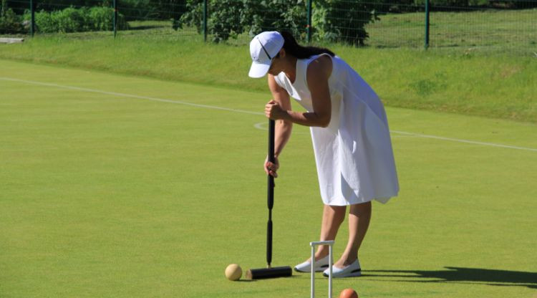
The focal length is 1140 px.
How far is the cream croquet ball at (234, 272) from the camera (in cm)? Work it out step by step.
Opposite edges: (224, 272), (242, 272)
Physical span ≈ 11.6 cm
Span in pixels = 242 - 224 = 18 px
Depth = focal length · physical span / span in pixels = 1140 · 11.6 / 18 = 734.7 cm
